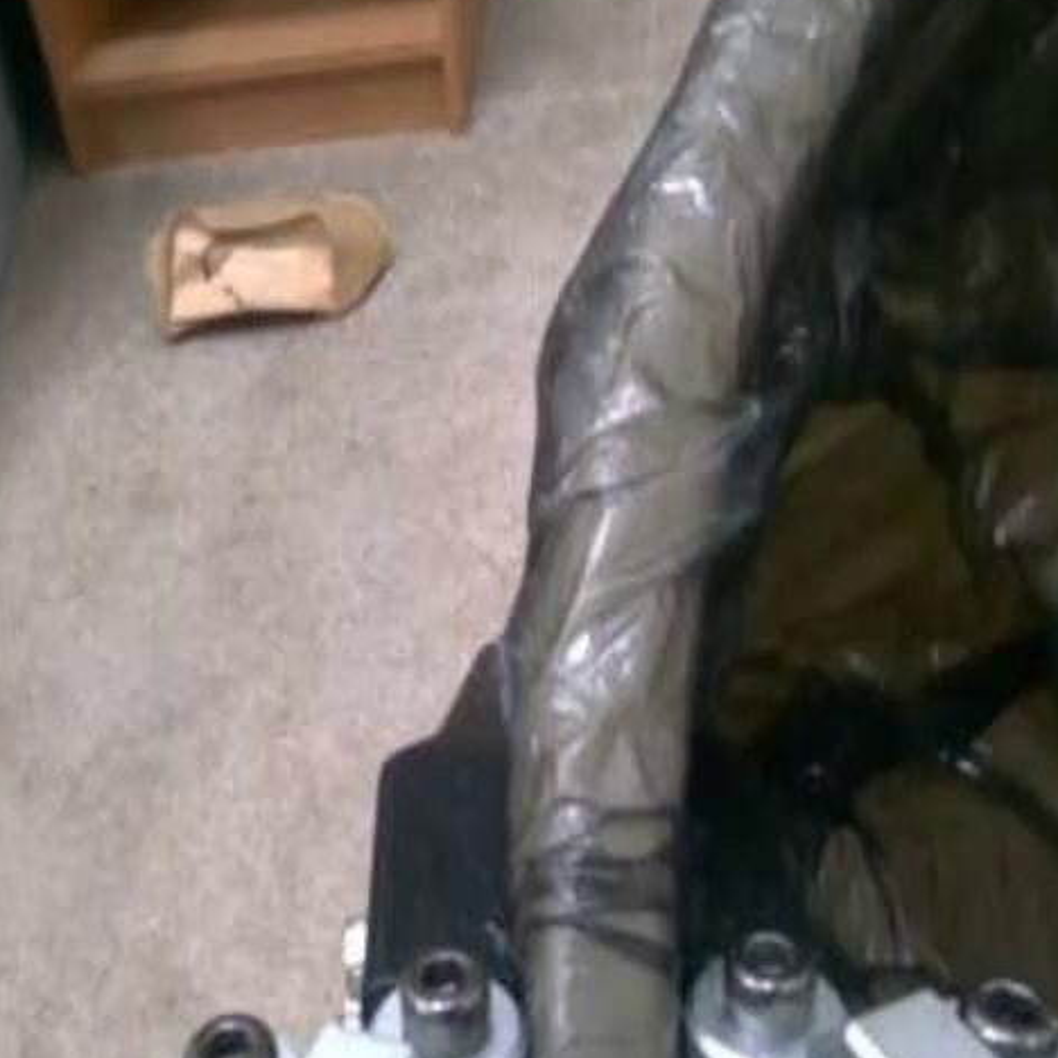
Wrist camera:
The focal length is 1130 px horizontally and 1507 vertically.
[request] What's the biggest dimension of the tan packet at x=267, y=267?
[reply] It measures roughly 20.1 centimeters.
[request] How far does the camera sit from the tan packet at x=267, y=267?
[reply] I'd say 93.5 centimeters.
